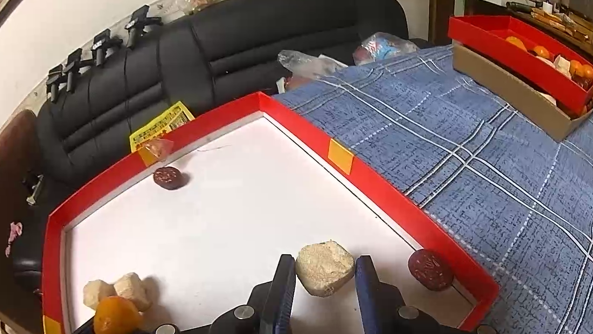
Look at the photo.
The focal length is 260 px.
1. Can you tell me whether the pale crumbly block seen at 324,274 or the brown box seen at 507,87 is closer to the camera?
the pale crumbly block
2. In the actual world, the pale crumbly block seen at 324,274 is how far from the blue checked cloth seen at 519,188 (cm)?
18.5 centimeters
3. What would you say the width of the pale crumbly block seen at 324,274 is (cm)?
2.6 centimeters
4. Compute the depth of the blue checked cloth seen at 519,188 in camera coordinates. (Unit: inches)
7.0 inches
